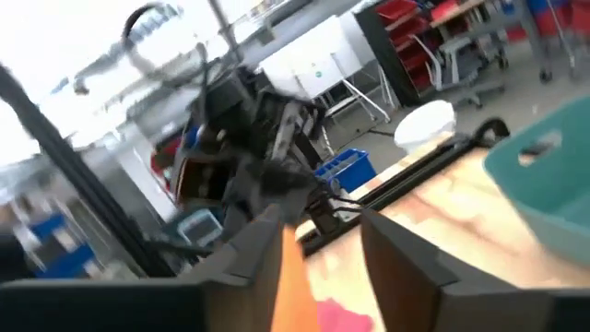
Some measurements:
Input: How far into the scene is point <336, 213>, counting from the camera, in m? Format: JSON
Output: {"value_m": 0.668}
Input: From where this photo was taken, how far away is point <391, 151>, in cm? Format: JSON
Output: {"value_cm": 325.9}
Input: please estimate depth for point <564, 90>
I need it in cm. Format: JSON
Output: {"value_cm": 229.2}
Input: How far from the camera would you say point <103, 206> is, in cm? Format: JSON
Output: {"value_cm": 59.0}
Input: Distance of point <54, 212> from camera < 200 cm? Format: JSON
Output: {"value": false}
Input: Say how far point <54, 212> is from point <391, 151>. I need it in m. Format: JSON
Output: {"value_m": 3.885}
